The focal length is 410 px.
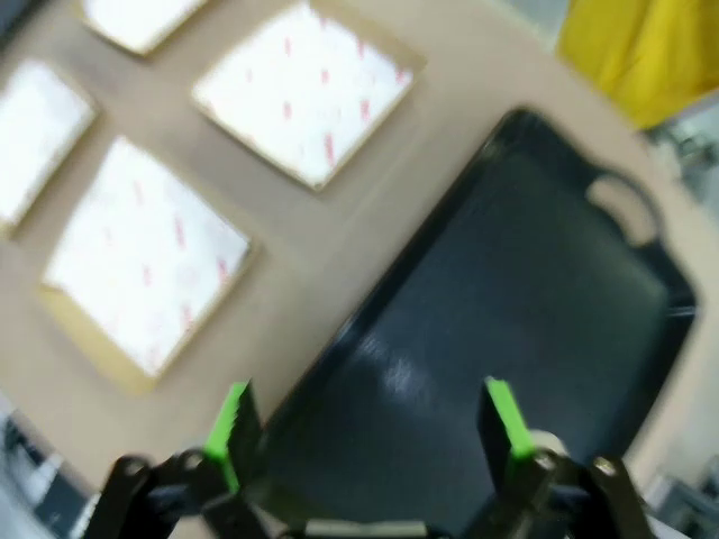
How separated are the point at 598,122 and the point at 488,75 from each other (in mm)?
126

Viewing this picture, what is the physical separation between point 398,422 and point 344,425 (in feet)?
0.134

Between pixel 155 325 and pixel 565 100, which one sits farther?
pixel 565 100

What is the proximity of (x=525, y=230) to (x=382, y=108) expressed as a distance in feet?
0.505

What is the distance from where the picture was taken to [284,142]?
0.301 metres

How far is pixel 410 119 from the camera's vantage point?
12.40 inches

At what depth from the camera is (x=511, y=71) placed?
1.085 ft

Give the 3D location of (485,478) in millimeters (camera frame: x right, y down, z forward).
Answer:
(105, 168, 303)

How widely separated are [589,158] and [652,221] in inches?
3.57

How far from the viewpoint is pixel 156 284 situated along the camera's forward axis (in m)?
0.285

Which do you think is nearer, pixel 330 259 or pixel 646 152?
pixel 330 259

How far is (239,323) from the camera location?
0.292m

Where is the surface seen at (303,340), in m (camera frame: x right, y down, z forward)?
(-0.042, 0.046, 0.296)

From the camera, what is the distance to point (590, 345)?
31.9 centimetres

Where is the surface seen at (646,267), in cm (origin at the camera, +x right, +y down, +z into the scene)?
(28.1, -1.1, 33.3)

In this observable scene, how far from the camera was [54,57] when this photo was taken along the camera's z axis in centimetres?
28.0

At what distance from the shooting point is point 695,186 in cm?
96.0

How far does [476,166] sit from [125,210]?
0.901ft

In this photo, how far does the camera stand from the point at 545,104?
0.332 meters

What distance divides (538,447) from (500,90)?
0.328 m
